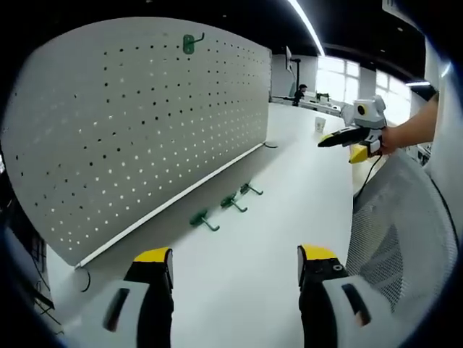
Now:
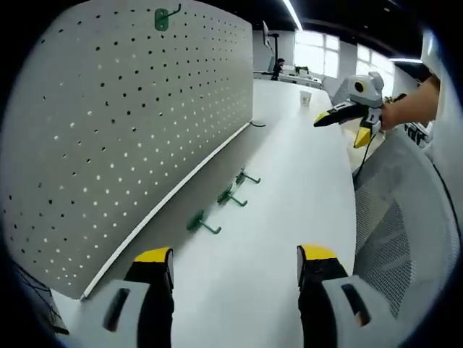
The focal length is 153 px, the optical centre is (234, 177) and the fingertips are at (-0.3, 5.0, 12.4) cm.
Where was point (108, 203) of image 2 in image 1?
[115, 195]
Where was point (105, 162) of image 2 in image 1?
[118, 160]
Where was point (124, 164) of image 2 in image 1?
[133, 165]
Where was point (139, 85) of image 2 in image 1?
[159, 99]
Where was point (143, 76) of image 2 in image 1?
[165, 92]
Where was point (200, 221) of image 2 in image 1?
[202, 219]
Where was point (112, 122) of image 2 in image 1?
[128, 129]
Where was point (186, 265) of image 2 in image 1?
[186, 255]
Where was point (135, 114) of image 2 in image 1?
[149, 125]
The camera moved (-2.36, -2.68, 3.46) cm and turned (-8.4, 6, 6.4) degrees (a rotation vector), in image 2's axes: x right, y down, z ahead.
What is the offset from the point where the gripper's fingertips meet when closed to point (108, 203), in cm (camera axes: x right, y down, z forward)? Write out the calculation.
Match in image 1: (115, 195)
Lens distortion: too large to triangulate
Estimated depth ≈ 16.1 cm
Right of the camera ≈ -17.8 cm
Down from the camera ≈ 3.7 cm
From the fingertips = (right, down, depth) - fingertips = (-17.8, 3.7, 16.1) - (-0.3, 5.0, 12.4) = (-17.5, -1.3, 3.7) cm
Is that point where the fingertips would close? no
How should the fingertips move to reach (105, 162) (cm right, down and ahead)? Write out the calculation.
Match in image 1: (118, 160)
Lens distortion: too large to triangulate
Estimated depth ≈ 14.5 cm
Right of the camera ≈ -16.5 cm
Down from the camera ≈ -2.0 cm
From the fingertips = (right, down, depth) - fingertips = (-16.5, -2.0, 14.5) - (-0.3, 5.0, 12.4) = (-16.2, -7.0, 2.1) cm
Is that point where the fingertips would close? no
